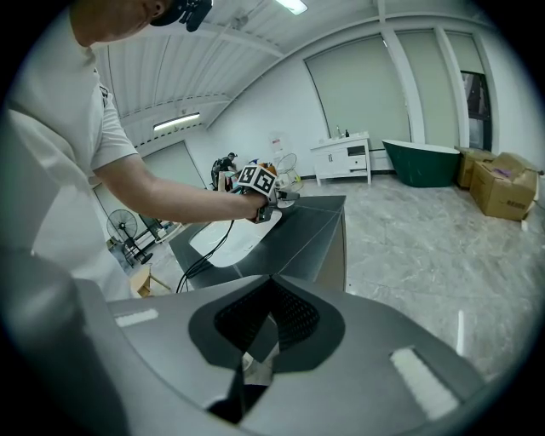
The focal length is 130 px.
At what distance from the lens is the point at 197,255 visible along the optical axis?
1.355ft

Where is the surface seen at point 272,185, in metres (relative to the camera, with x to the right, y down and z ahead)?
(-0.003, -0.080, 0.349)

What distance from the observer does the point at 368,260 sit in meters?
0.893

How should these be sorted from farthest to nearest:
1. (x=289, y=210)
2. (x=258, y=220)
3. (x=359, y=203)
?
(x=359, y=203) → (x=289, y=210) → (x=258, y=220)

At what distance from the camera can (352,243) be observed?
1.099m

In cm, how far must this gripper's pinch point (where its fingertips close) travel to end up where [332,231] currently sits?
24.6

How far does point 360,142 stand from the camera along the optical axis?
1.607m

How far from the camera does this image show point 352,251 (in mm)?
1027

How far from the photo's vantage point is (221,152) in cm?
432.3

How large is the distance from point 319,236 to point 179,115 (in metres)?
4.445

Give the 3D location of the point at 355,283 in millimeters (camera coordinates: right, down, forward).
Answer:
(606, 509, 791)

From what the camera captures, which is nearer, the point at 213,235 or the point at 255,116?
the point at 213,235

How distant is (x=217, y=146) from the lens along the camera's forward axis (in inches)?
168.42

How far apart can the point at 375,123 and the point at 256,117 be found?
271.4 cm

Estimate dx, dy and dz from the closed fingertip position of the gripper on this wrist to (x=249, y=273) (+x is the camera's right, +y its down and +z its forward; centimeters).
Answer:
(-4.6, 8.3, 17.0)

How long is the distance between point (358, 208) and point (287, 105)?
258.4cm

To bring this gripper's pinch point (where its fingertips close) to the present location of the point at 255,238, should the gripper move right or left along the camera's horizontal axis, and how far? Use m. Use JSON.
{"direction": "left", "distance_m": 0.049}

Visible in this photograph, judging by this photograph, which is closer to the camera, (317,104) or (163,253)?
(317,104)

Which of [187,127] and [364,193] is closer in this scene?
[364,193]

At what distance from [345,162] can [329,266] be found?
2191 millimetres

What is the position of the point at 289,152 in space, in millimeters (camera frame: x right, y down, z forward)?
(384, -1517, 2951)

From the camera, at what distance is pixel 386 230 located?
3.389 feet

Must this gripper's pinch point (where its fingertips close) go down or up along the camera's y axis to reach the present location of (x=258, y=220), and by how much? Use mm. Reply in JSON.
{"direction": "up", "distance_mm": 35}

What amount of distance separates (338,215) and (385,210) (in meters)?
1.450

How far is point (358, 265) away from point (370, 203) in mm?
962

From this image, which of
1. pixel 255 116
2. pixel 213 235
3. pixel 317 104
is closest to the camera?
pixel 213 235

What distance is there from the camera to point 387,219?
44.65 inches
